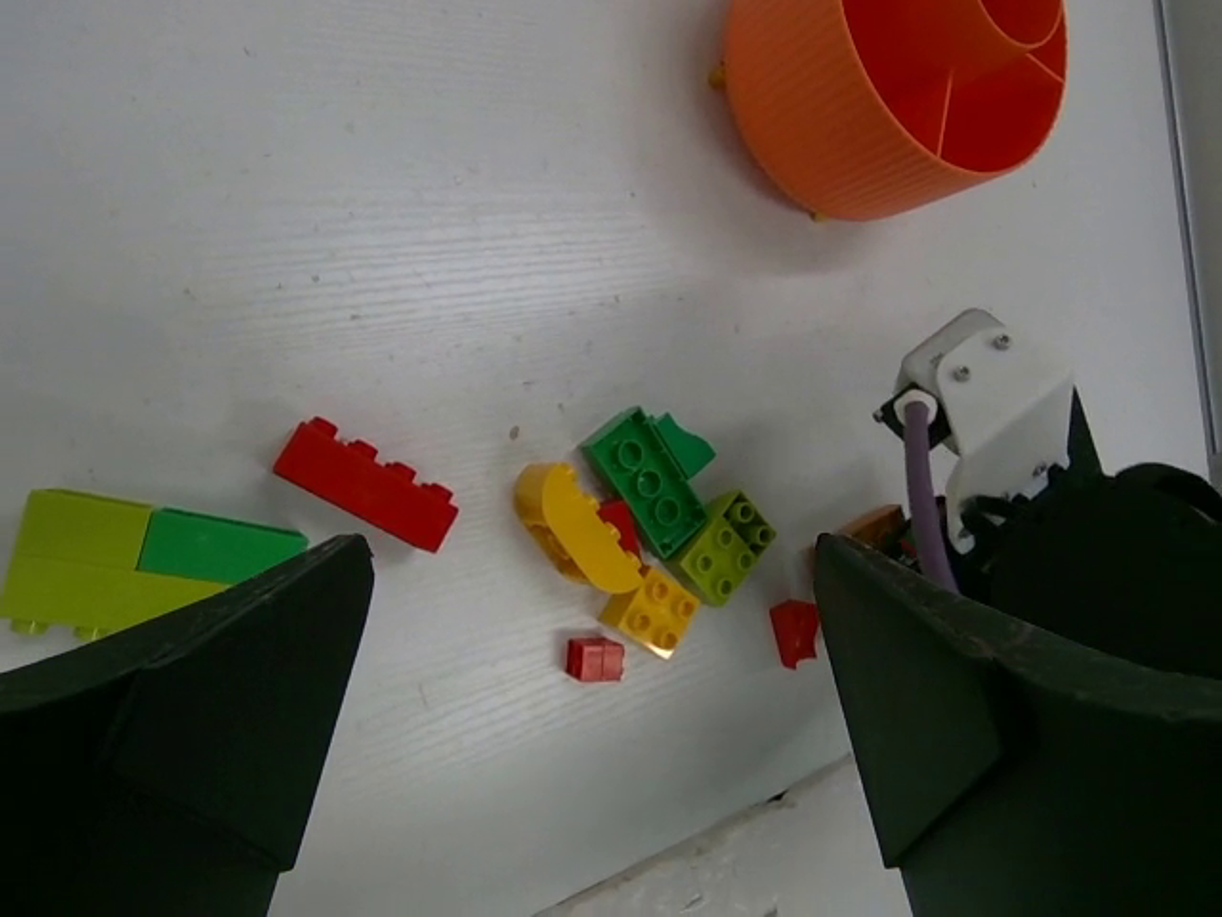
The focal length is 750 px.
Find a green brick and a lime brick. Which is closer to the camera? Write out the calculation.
Green brick: pixel (631, 457), depth ≈ 33.7 cm
Lime brick: pixel (69, 526), depth ≈ 22.2 cm
Compare the depths: 22.2 < 33.7
Closer to the camera: lime brick
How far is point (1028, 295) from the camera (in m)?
0.483
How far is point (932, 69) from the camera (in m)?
0.313
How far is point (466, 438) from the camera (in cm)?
30.9
